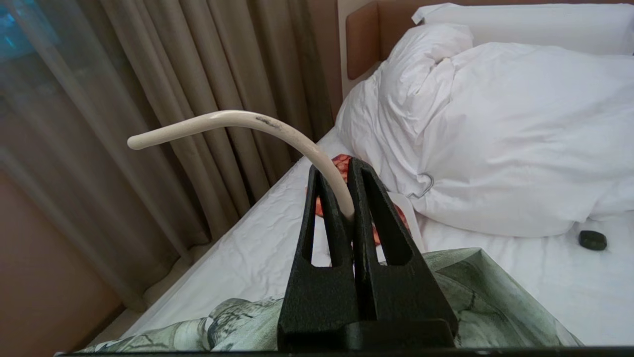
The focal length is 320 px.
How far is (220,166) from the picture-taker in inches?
65.47

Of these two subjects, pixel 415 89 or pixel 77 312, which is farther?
pixel 77 312

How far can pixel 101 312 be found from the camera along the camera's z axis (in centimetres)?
154.8

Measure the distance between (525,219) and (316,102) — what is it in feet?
5.030

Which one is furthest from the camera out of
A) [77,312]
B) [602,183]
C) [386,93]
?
[77,312]

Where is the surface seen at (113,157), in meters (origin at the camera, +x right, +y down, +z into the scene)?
(-0.905, -0.099, 1.423)

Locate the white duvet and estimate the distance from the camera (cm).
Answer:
(495, 123), 83.0 cm

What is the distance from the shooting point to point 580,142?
2.558 ft

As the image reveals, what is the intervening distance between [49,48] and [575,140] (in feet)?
5.599

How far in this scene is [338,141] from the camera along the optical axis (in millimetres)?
1415

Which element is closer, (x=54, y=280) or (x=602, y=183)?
(x=602, y=183)

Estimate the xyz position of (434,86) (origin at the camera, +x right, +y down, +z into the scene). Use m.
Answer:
(0.344, -0.275, 0.933)

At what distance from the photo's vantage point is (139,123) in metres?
1.484

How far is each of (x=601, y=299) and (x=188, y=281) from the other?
1046mm

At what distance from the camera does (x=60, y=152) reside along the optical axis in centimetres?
127.2

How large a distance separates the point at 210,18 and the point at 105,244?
112.9 centimetres

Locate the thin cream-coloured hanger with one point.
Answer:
[233,121]

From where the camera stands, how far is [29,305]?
1.308 metres

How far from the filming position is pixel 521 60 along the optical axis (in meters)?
0.884
